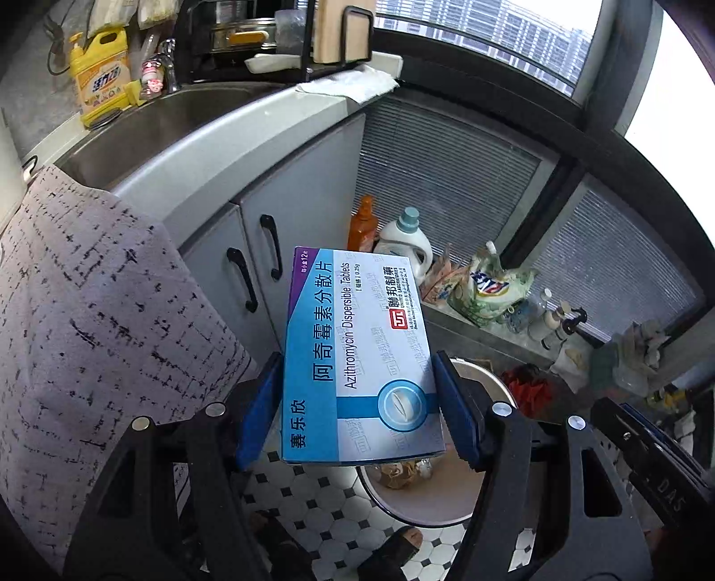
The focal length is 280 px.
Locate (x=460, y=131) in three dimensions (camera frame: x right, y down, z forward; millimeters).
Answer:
(235, -353, 523)

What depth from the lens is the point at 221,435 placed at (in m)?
0.063

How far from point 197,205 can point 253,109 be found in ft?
0.590

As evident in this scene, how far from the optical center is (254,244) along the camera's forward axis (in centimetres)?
31.8

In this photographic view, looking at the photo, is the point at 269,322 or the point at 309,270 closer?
the point at 309,270

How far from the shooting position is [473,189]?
2.037ft

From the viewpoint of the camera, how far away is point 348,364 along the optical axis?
0.107 meters

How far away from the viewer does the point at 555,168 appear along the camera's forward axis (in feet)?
1.527

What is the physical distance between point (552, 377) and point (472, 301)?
1.653ft

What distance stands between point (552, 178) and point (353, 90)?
479mm

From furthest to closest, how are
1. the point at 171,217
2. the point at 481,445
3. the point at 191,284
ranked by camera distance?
1. the point at 191,284
2. the point at 171,217
3. the point at 481,445

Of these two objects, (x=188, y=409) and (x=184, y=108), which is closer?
(x=188, y=409)

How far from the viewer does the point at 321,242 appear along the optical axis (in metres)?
0.534

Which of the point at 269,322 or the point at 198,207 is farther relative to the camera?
the point at 269,322

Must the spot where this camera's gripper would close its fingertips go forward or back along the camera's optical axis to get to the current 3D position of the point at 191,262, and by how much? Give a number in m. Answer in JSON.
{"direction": "forward", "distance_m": 0.089}

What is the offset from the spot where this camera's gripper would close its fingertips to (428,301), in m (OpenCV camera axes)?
(0.215, 0.011, 0.682)

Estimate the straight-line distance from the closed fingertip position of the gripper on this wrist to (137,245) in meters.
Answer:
0.161

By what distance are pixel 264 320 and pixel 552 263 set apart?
2.493 feet

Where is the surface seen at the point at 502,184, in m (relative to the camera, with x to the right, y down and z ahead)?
(0.353, -0.248, 0.571)

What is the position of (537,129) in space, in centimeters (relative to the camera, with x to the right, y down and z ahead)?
(36.6, -31.8, 40.2)

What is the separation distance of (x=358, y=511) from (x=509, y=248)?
997mm

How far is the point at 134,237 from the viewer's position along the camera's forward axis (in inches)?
5.56

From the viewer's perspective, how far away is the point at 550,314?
0.695 m

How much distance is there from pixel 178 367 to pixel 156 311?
0.252 ft

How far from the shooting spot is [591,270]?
594 mm

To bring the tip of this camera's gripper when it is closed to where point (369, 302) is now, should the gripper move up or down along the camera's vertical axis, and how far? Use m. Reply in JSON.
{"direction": "up", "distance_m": 0.027}

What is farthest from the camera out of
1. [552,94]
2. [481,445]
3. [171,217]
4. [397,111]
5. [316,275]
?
[397,111]
